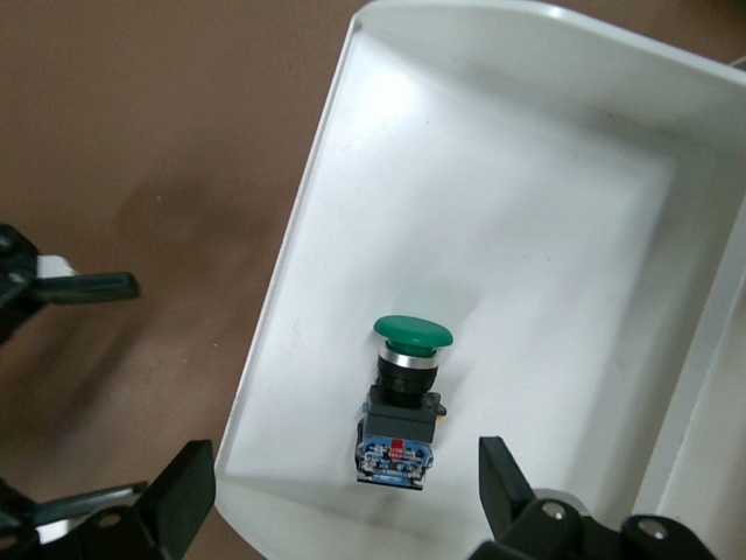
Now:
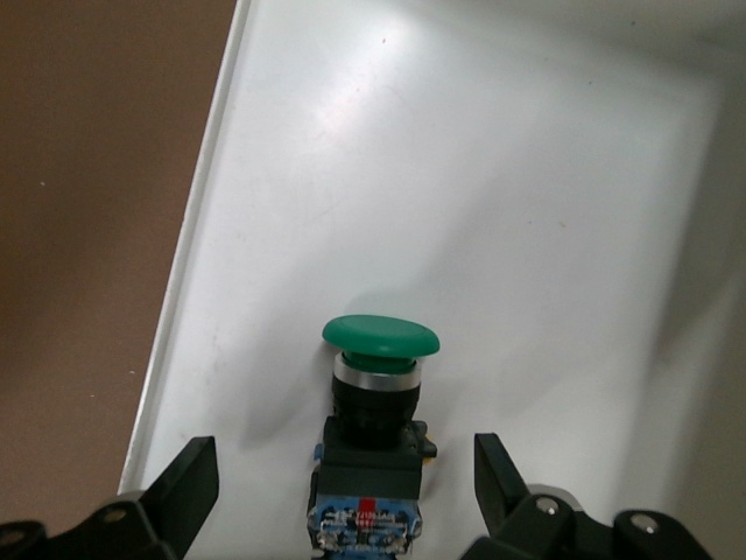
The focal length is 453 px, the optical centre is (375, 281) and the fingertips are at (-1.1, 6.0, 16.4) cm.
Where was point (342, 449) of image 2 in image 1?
[382, 405]
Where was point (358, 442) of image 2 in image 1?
[393, 401]
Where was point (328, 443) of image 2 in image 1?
[372, 402]
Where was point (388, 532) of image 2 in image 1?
[410, 463]
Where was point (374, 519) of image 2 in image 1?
[401, 453]
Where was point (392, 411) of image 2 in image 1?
[418, 382]
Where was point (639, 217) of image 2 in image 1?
[606, 257]
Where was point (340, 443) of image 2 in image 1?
[381, 401]
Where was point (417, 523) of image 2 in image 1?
[430, 458]
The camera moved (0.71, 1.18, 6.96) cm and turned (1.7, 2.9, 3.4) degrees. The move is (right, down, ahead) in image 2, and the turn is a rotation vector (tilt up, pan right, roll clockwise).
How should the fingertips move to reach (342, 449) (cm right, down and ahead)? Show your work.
Same point in image 1: (382, 405)
Lens distortion: small
With the camera's turn undone = (382, 405) rotated by (-1.7, -2.9, -3.4) degrees = (367, 420)
Parallax in y = 420 - 449 = -29 px
Pixels from centre = 420 - 281 = 139 px
Depth = (focal length × move down - pixels from centre × move ahead) / parallax = (453 × 1.18 - 139 × 6.96) / (-29) = (534.54 - 967.44) / (-29) = -432.9 / (-29) = 14.9 cm
Right of the camera = (x - centre x) × depth / focal length = (342 - 375) × 14.9 / 453 = -1.1 cm
Down from the camera = (y - centre y) × depth / focal length = (449 - 281) × 14.9 / 453 = 5.5 cm
From the fingertips = (right, down, depth) - fingertips = (-1.1, 5.5, 14.9) - (-1.1, 6.0, 16.4) = (0.0, -0.5, -1.5) cm
Between the fingers? yes
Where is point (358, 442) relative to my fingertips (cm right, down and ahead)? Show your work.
Same point in image 1: (393, 401)
Lens distortion: small
With the camera's turn undone = (393, 401) rotated by (-1.7, -2.9, -3.4) degrees = (378, 415)
Parallax in y = 415 - 442 = -27 px
Pixels from centre = 415 - 281 = 134 px
Depth = (focal length × move down - pixels from centre × move ahead) / parallax = (453 × 1.18 - 134 × 6.96) / (-27) = (534.54 - 932.64) / (-27) = -398.1 / (-27) = 14.7 cm
Right of the camera = (x - centre x) × depth / focal length = (358 - 375) × 14.7 / 453 = -0.6 cm
Down from the camera = (y - centre y) × depth / focal length = (442 - 281) × 14.7 / 453 = 5.2 cm
From the fingertips = (right, down, depth) - fingertips = (-0.6, 5.2, 14.7) - (-1.1, 6.0, 16.4) = (0.5, -0.8, -1.7) cm
Between the fingers? yes
